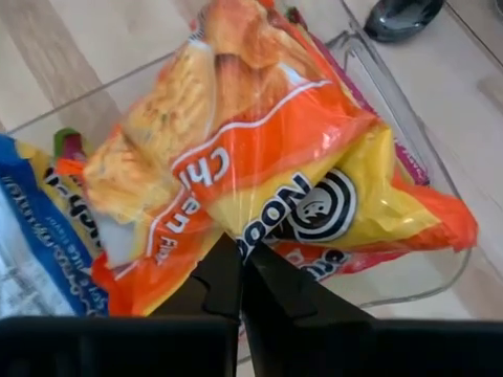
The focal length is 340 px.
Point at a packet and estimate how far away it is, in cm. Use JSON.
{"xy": [246, 122], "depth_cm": 10.2}
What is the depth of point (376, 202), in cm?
9.7
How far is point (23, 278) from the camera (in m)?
0.140
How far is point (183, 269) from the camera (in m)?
0.115
